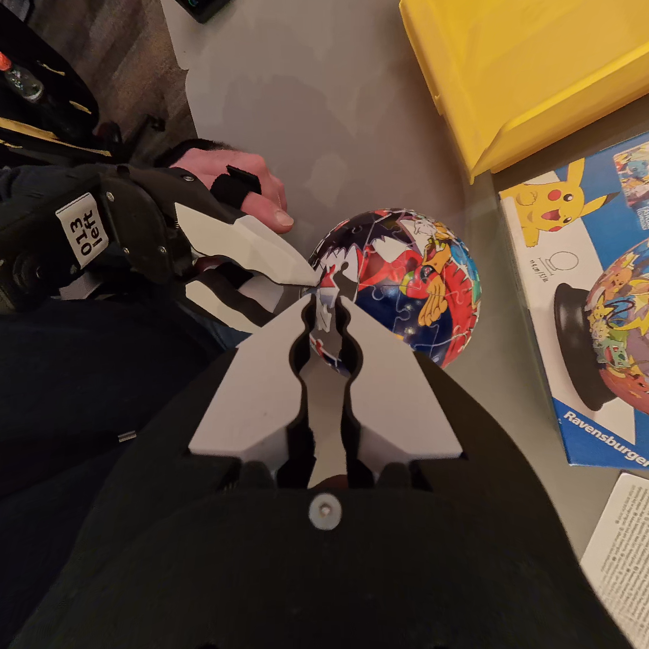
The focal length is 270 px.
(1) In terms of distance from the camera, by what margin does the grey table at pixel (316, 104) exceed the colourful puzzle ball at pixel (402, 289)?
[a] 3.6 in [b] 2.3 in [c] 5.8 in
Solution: [c] 5.8 in
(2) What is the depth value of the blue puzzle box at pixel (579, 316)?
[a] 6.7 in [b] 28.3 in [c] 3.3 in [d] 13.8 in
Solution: [a] 6.7 in
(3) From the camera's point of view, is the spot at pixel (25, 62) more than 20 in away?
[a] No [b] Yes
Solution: [b] Yes
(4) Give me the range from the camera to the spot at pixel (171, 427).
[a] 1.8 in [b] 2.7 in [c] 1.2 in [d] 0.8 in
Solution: [b] 2.7 in
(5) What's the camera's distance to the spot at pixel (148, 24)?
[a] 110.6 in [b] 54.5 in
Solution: [b] 54.5 in
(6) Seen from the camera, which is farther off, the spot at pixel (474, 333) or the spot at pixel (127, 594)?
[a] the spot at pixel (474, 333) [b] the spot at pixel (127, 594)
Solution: [a] the spot at pixel (474, 333)
